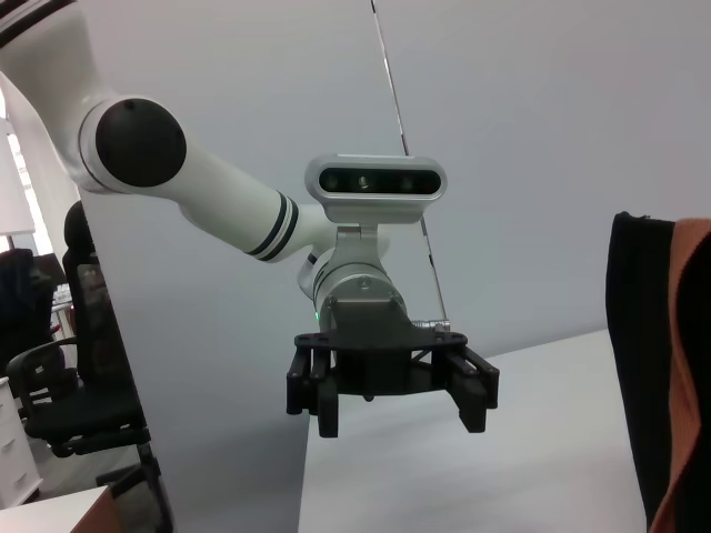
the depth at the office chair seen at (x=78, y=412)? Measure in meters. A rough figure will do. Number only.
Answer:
2.61
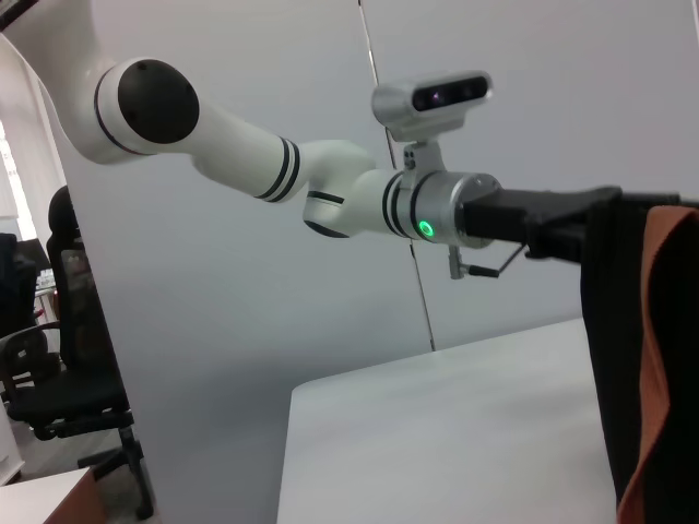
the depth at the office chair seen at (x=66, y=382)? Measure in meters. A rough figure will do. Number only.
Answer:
2.76
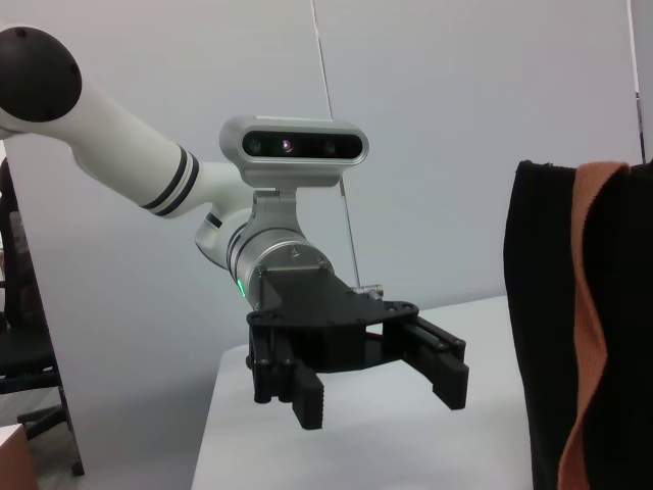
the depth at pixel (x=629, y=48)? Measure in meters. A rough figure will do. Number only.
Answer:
0.79
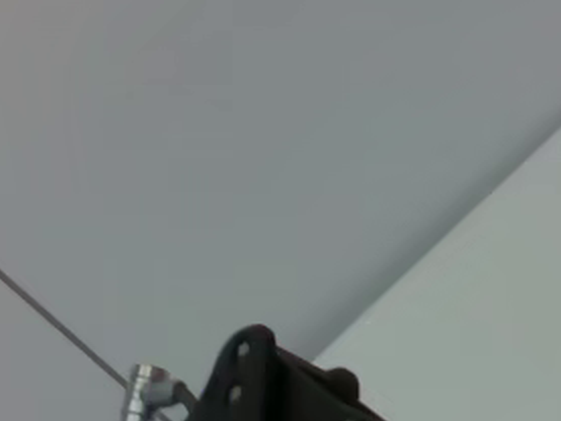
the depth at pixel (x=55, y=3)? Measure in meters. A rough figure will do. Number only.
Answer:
0.64
